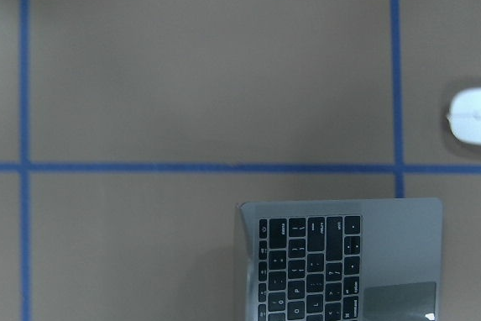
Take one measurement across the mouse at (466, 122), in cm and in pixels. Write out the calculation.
Real span ~ 5.5 cm
Edges: (466, 89), (466, 142)
Apparent span = 142 - 89 = 53 px
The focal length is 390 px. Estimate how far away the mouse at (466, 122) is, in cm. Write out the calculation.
Distance from the camera = focal length * real span / apparent span = 390 * 5.5 / 53 = 40.5 cm
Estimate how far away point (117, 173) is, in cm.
40.6
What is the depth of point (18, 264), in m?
0.399
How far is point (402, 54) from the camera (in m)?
0.424
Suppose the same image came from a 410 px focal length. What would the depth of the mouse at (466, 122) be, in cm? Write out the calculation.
Distance from the camera = focal length * real span / apparent span = 410 * 5.5 / 53 = 42.5 cm
